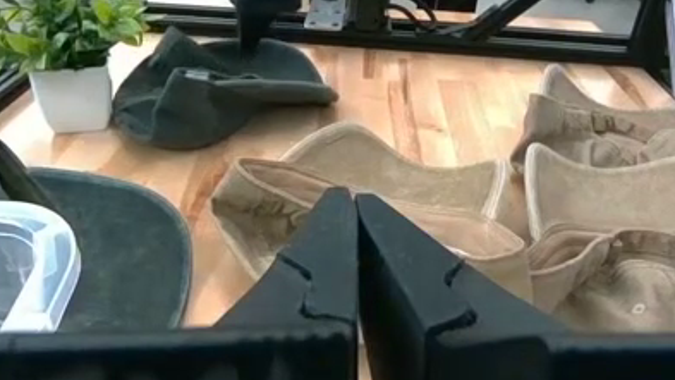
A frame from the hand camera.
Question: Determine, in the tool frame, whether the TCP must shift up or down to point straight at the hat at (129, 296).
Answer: Down.

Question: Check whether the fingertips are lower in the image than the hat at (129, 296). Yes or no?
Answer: No.

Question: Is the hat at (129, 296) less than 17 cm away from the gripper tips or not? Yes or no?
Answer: No.

